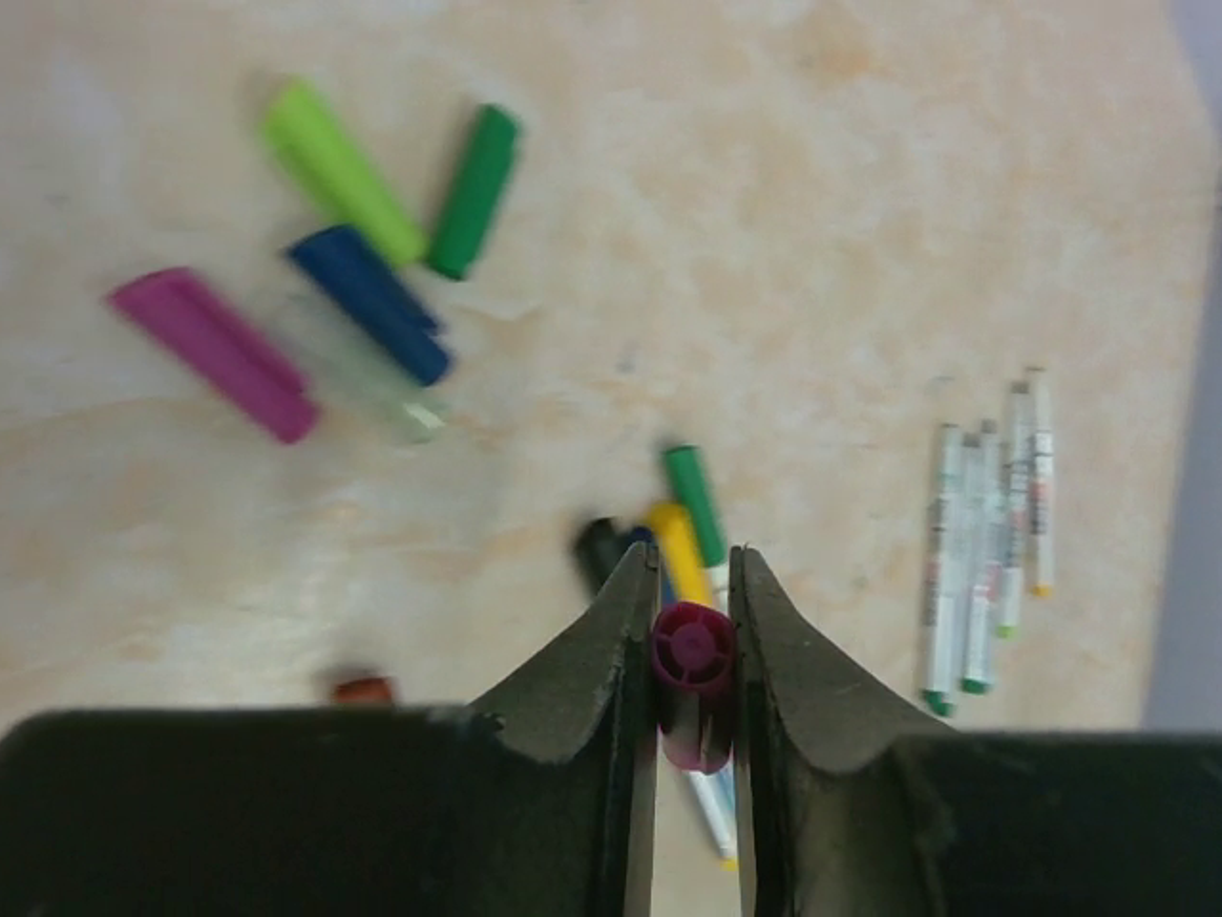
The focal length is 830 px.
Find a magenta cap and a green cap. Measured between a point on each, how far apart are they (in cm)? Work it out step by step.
Magenta cap: at (167, 300), depth ~ 15.1 cm
Green cap: at (684, 459), depth ~ 25.1 cm
Offset in the image plane ~ 9.9 cm
Depth offset = 25.1 - 15.1 = 10.0 cm
Straight-line distance = sqrt(offset in the image plane**2 + depth offset**2) = sqrt(9.9**2 + 10.0**2) = 14.1 cm
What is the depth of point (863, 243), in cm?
32.5
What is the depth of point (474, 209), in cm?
19.4
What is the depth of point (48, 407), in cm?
14.7
